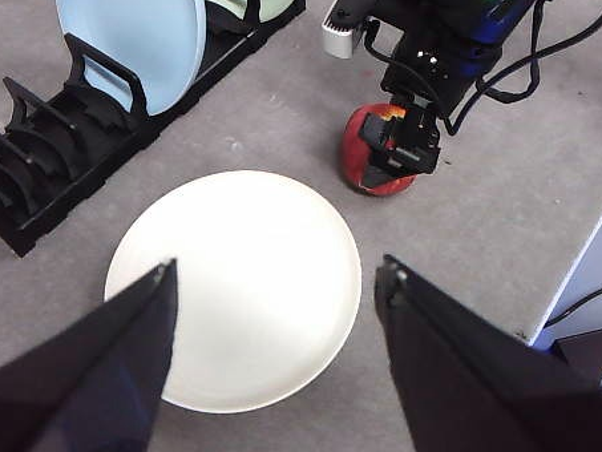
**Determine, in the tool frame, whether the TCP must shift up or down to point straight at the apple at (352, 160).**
down

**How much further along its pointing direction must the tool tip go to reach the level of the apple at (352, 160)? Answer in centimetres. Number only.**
36.4

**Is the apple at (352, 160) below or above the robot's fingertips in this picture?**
above

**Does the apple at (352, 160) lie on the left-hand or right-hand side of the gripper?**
right

